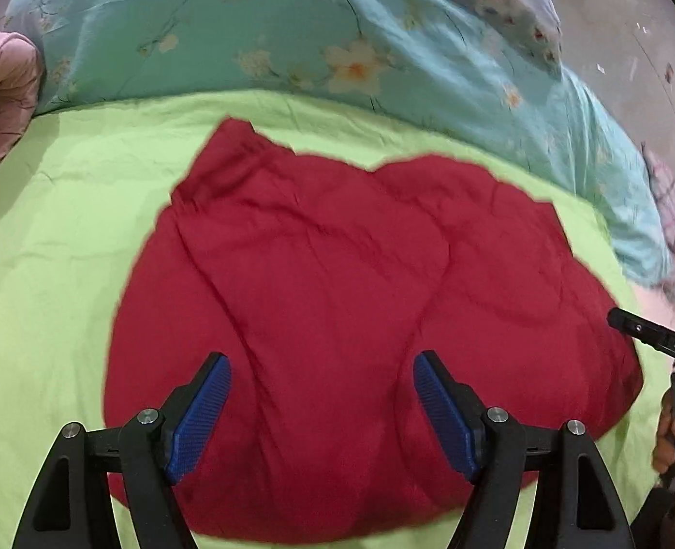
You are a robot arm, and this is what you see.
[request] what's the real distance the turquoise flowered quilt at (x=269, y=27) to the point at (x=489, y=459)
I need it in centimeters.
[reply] The distance separating the turquoise flowered quilt at (x=269, y=27) and the point at (x=489, y=459) is roughly 48.0 centimeters.
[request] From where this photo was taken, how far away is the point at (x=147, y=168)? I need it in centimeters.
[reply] The point at (x=147, y=168) sits 30.2 centimeters from the camera.
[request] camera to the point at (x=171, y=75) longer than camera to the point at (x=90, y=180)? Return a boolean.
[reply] true
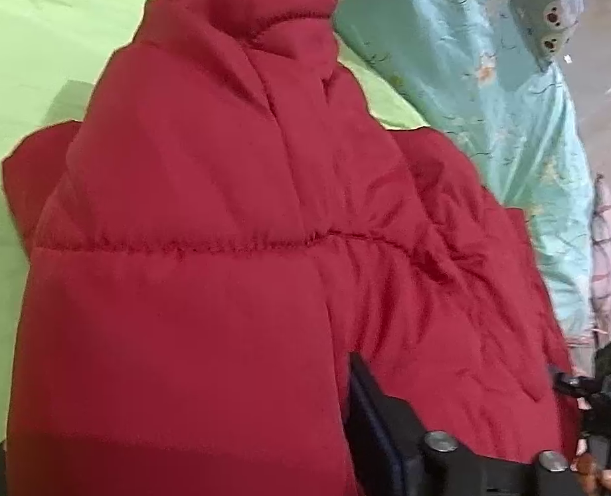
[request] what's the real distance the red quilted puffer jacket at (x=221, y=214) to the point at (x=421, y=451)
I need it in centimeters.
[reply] The distance separating the red quilted puffer jacket at (x=221, y=214) and the point at (x=421, y=451) is roughly 6.7 centimeters.
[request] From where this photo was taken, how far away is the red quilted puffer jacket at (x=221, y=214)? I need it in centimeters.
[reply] The red quilted puffer jacket at (x=221, y=214) sits 8.9 centimeters from the camera.
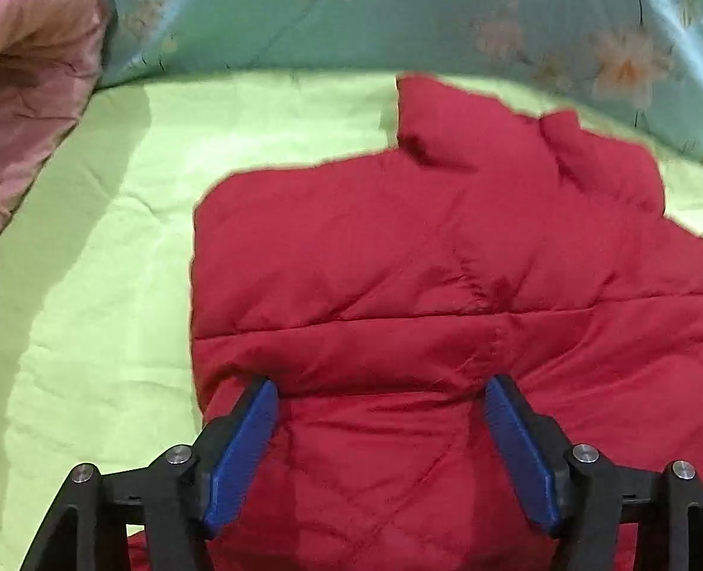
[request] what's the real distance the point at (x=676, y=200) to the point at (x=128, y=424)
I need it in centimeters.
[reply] The distance separating the point at (x=676, y=200) and the point at (x=128, y=424) is roughly 53.4 centimeters.
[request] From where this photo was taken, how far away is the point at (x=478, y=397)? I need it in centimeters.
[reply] The point at (x=478, y=397) sits 13.7 centimeters from the camera.
